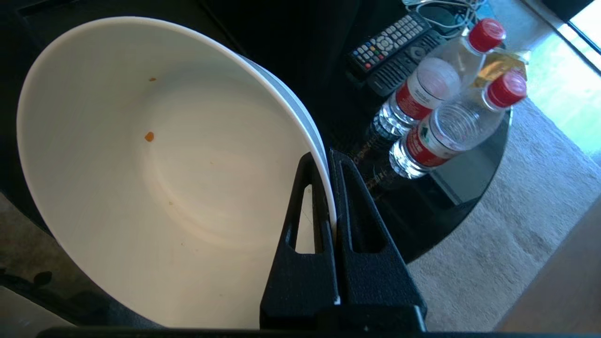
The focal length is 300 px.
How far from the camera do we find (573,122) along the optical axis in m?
1.198

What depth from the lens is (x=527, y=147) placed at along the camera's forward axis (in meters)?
1.113

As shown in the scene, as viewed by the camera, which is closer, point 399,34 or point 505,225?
point 399,34

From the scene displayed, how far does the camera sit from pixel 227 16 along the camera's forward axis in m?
0.505

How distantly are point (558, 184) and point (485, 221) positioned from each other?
1.138ft

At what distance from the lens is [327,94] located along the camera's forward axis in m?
0.488

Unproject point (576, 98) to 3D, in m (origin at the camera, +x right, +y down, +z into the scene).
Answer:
(1.145, -0.305, 1.247)

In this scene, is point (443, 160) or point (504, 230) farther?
point (504, 230)

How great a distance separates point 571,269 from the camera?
3.152 ft

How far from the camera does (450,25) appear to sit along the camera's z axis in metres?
0.571

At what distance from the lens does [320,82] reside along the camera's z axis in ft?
1.619

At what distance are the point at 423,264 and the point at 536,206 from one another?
48.2cm

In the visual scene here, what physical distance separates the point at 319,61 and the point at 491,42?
10.41 inches

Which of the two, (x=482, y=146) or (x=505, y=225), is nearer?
(x=482, y=146)

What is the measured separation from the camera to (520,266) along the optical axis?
0.941 meters

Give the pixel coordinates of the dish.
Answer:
(155, 165)

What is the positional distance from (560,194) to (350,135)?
3.375ft

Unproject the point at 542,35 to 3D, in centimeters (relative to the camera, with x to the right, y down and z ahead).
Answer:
(109.7, -61.7, 136.3)
